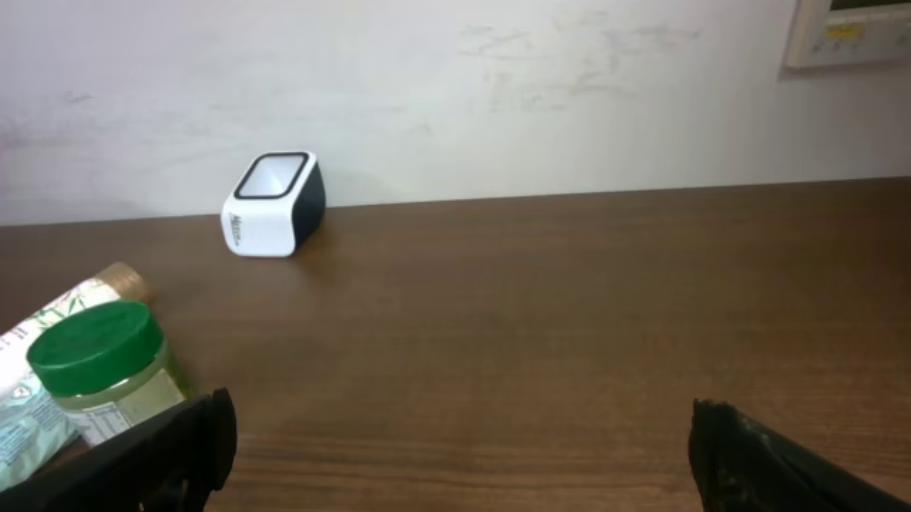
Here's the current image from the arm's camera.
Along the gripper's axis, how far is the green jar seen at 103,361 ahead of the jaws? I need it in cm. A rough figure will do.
That'd be 14 cm.
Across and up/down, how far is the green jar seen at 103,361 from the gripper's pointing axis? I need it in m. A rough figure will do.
Go 0.20 m to the left and 0.10 m down.
